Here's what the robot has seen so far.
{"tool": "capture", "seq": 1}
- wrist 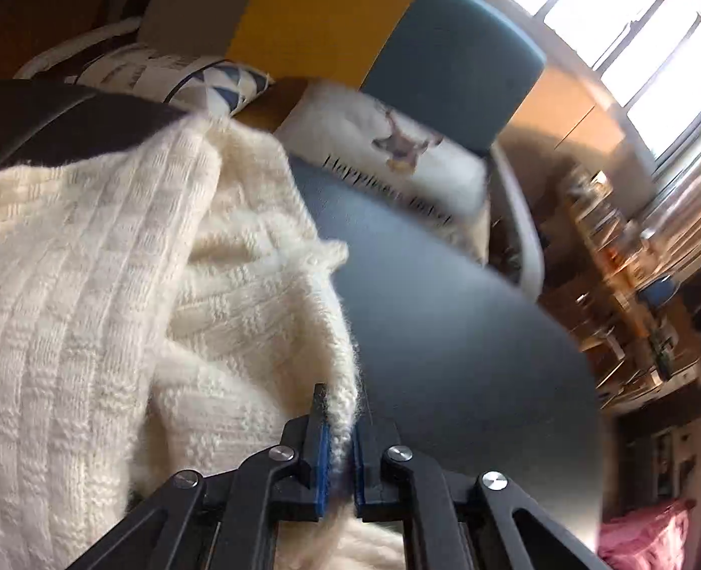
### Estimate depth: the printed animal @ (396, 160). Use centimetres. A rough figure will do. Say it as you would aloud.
Fifty-eight centimetres.

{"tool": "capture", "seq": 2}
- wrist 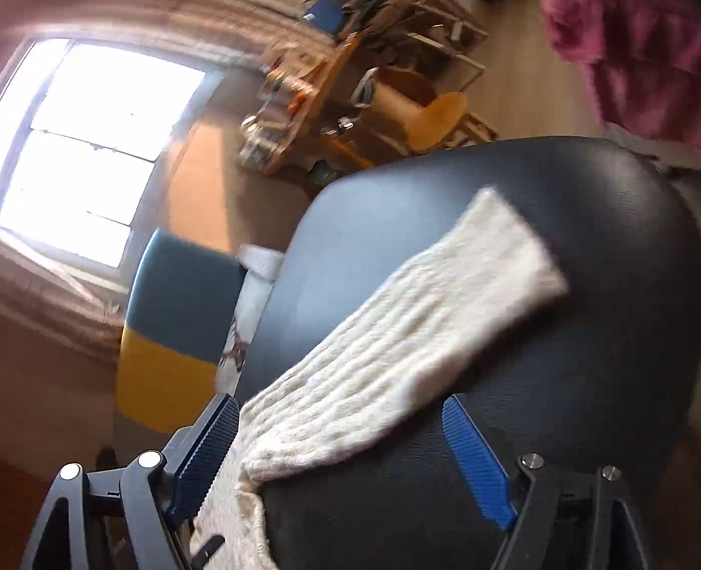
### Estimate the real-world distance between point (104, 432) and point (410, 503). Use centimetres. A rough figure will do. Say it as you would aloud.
One hundred sixty-seven centimetres.

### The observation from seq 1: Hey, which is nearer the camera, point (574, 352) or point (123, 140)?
Point (123, 140).

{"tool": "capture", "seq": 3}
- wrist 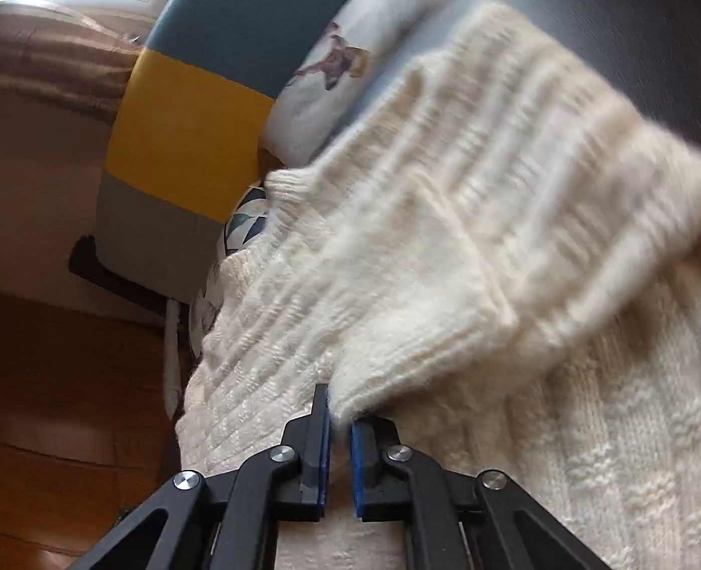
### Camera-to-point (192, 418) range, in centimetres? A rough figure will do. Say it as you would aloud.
Twenty-two centimetres.

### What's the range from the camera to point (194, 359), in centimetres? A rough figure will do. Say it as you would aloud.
Eighty centimetres.

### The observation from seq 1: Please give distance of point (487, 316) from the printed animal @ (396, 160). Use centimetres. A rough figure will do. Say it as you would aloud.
Thirty-nine centimetres.

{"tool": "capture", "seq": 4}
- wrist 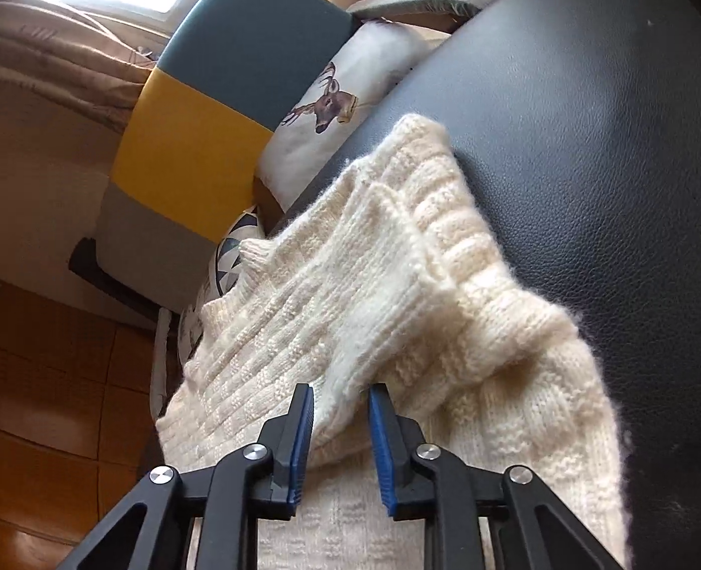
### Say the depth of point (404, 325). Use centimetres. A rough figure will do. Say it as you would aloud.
Ten centimetres.

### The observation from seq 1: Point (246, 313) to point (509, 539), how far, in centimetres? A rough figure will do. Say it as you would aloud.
Thirteen centimetres.

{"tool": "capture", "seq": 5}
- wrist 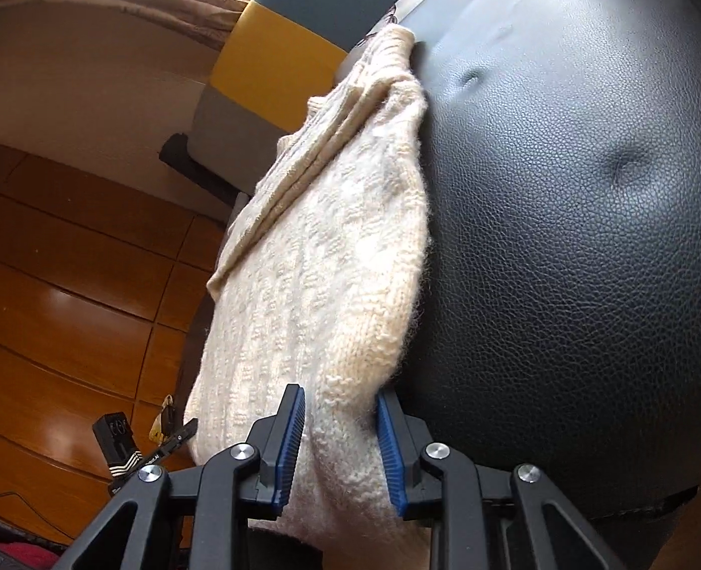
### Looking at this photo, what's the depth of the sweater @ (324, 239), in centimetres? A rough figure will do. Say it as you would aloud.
Twenty centimetres.

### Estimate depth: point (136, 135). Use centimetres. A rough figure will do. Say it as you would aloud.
One hundred twenty centimetres.

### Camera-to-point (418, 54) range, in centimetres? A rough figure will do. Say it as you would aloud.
Twenty-three centimetres.

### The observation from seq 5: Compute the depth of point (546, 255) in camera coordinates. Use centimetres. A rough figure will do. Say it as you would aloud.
Eight centimetres.

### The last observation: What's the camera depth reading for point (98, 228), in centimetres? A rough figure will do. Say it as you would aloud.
One hundred twenty-four centimetres.

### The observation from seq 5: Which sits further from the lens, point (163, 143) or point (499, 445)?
Point (163, 143).

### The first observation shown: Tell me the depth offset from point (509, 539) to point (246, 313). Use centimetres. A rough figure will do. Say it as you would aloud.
Ten centimetres.

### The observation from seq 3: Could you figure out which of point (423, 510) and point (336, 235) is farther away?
Point (336, 235).

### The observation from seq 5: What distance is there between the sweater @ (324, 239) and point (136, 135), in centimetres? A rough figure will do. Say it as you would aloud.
One hundred sixty-seven centimetres.

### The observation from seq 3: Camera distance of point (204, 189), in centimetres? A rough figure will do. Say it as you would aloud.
Seventy-four centimetres.

